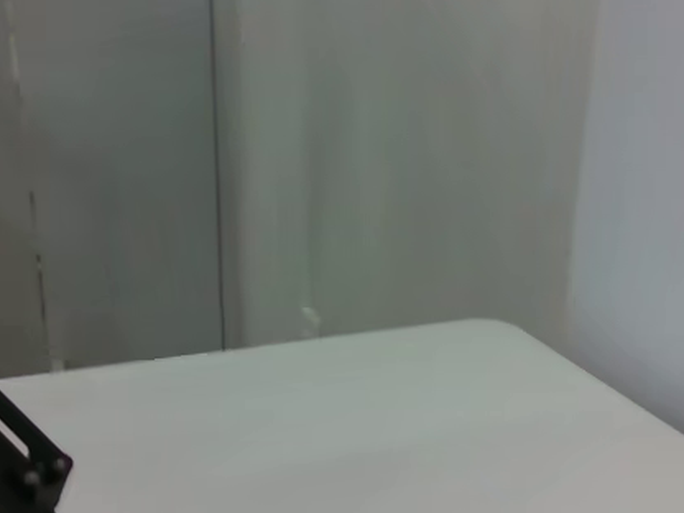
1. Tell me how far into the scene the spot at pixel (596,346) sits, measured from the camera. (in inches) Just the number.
30.0
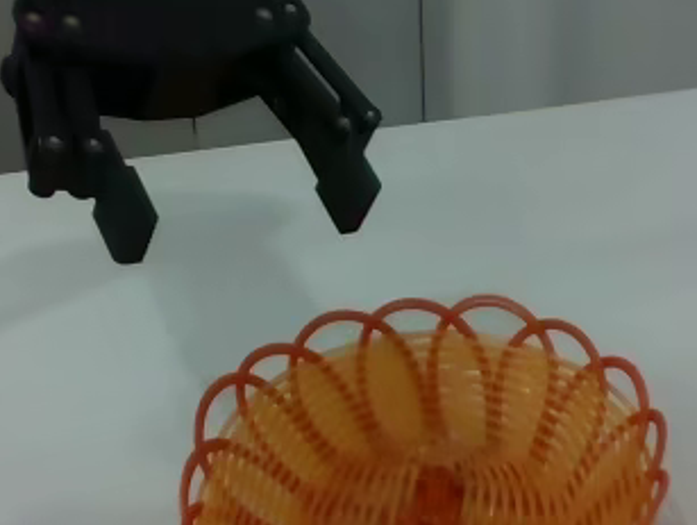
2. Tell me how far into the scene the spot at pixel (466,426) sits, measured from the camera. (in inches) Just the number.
18.9
